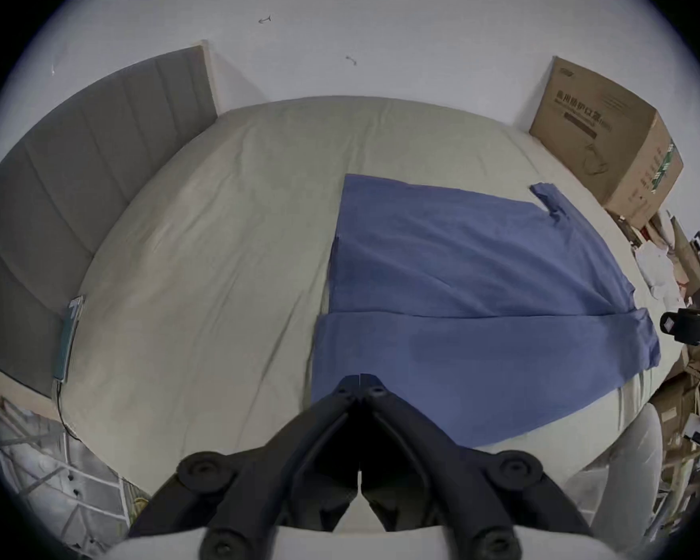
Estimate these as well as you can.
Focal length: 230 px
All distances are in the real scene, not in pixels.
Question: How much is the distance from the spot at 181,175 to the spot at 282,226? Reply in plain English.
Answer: The straight-line distance between the spot at 181,175 and the spot at 282,226 is 36.3cm.

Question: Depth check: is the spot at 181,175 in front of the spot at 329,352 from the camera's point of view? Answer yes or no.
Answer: No.

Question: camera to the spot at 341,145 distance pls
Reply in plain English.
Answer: Looking through the camera, the spot at 341,145 is about 42.5cm away.

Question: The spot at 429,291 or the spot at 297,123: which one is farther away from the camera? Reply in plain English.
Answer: Between the spot at 429,291 and the spot at 297,123, the greater distance from the camera belongs to the spot at 297,123.

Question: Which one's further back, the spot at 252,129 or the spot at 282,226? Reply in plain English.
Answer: Between the spot at 252,129 and the spot at 282,226, the greater distance from the camera belongs to the spot at 252,129.

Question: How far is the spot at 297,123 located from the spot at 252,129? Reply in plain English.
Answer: The real-world distance between the spot at 297,123 and the spot at 252,129 is approximately 13.4cm.

